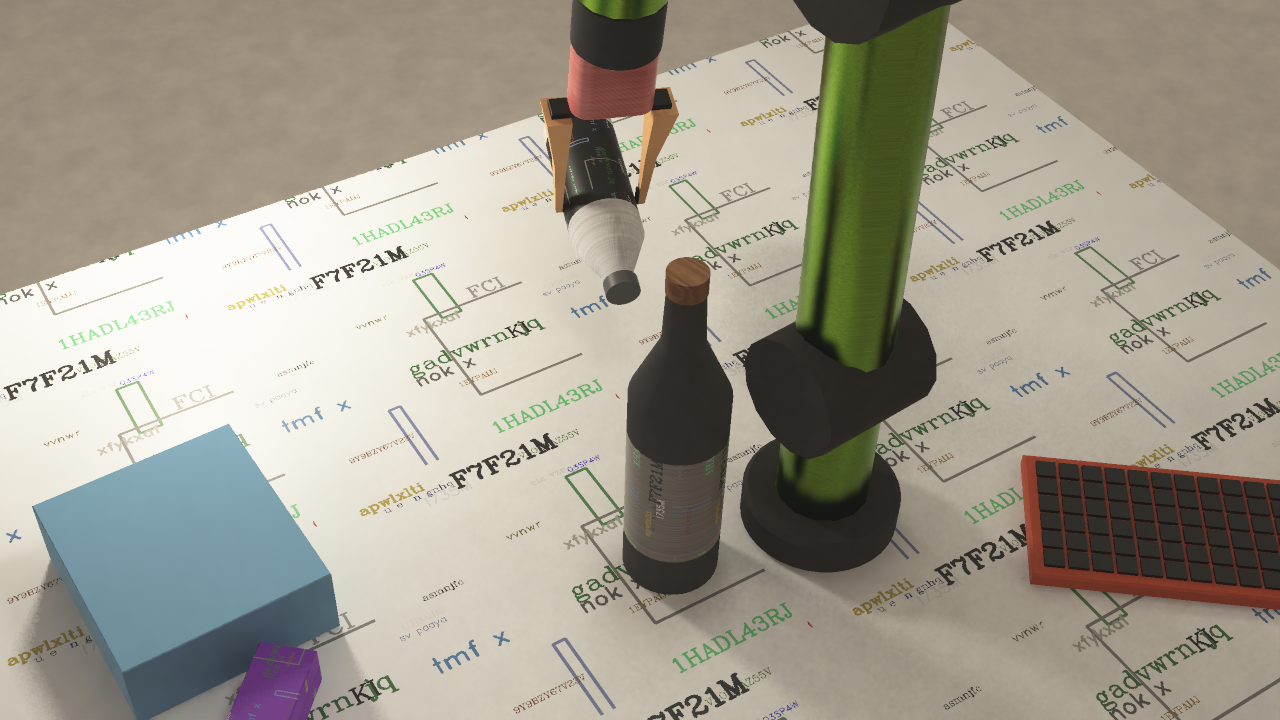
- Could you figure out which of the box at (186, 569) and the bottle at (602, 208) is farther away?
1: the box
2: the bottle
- 2
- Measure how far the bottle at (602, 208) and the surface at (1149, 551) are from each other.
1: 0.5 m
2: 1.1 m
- 1
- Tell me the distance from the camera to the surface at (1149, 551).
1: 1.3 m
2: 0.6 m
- 1
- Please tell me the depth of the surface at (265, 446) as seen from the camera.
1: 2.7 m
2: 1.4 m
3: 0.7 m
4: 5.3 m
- 2
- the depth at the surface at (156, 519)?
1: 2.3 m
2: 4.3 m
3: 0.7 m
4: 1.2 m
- 4
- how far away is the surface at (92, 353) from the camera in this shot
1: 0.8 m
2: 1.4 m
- 2
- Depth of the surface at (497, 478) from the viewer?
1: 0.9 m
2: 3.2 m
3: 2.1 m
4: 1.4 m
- 4
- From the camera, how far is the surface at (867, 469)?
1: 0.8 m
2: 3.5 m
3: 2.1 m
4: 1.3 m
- 4
